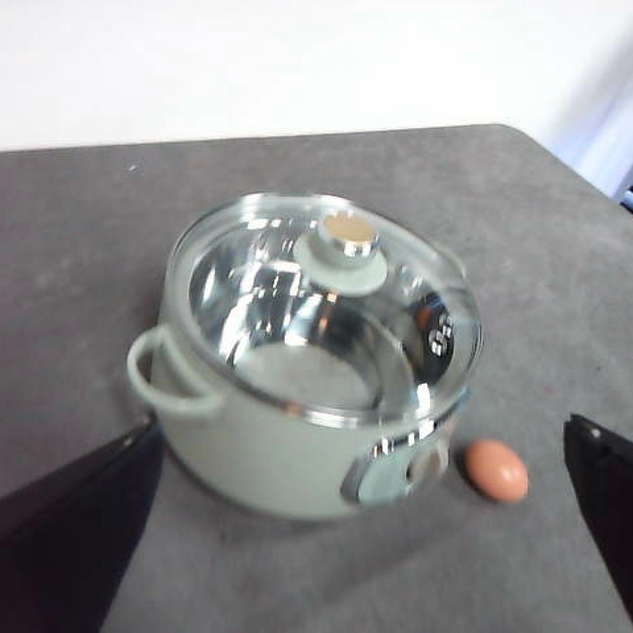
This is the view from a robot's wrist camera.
(1) A person stands across from the camera looking straight at it. To that person, is the brown egg located at 496,468 on the right or left side of the lid? Return JSON.
Solution: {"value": "left"}
(2) After rotating the frame by 180°, which direction from the lid, left or right, would you look to find the brown egg located at 496,468? Return JSON.
Solution: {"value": "left"}
